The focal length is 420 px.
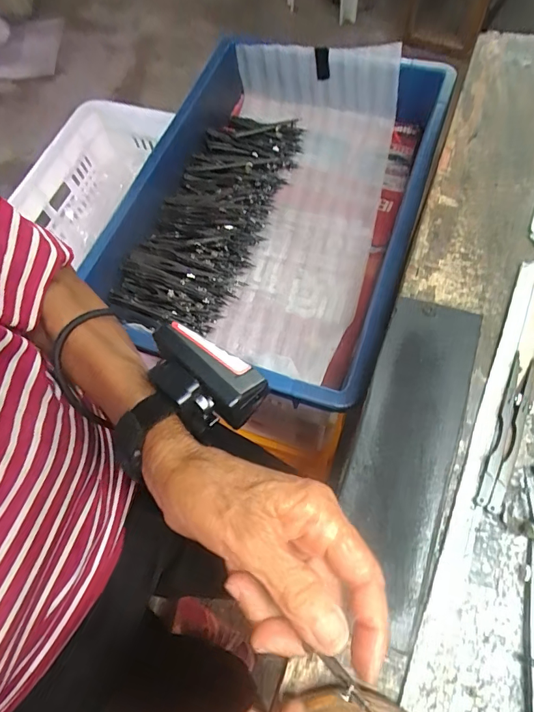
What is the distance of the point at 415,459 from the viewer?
0.26 m

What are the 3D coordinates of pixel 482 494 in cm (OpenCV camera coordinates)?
(13.1, 8.4, 25.7)

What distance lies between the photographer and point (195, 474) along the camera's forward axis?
0.20 meters

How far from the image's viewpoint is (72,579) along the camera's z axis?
28.8cm

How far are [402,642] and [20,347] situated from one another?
0.27 meters

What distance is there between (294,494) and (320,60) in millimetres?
481

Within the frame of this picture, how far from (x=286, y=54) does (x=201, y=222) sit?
21.9cm

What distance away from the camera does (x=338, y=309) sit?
1.451ft

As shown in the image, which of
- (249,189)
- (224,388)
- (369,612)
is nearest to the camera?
(369,612)

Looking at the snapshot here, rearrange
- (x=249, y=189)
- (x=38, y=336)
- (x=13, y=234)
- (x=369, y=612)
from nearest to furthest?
1. (x=369, y=612)
2. (x=13, y=234)
3. (x=38, y=336)
4. (x=249, y=189)

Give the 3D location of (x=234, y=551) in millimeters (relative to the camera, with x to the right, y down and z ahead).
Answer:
(-14, 84, 181)

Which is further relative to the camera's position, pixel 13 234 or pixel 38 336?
pixel 38 336

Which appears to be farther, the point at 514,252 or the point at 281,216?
the point at 281,216

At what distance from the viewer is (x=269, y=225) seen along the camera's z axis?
0.48 meters

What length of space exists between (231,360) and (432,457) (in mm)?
137

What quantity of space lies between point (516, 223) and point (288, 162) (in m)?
0.28

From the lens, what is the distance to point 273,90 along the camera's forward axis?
537 millimetres

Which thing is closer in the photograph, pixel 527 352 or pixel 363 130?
pixel 527 352

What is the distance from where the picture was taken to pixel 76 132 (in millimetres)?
609

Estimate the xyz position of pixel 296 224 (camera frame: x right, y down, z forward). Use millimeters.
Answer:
(34, -150, 482)

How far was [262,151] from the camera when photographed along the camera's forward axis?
49.3cm

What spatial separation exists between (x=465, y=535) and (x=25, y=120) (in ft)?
5.26

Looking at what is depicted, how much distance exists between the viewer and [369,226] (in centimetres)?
47.2
